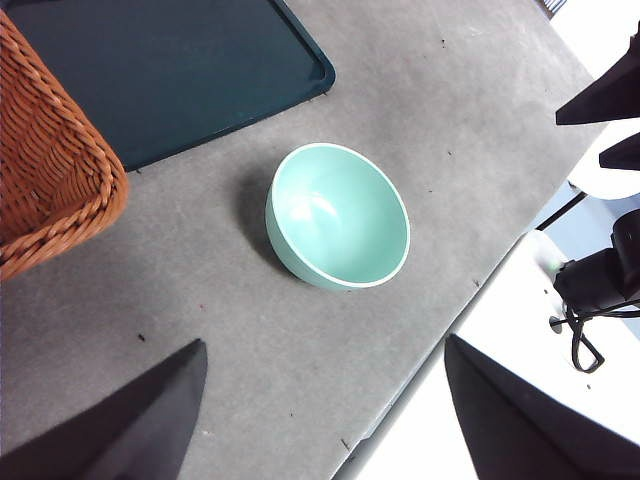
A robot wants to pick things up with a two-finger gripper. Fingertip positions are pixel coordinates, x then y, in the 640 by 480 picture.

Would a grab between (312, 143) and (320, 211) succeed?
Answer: Yes

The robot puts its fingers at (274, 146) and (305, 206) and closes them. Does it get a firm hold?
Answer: Yes

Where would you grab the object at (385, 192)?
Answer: [[333, 231], [384, 301]]

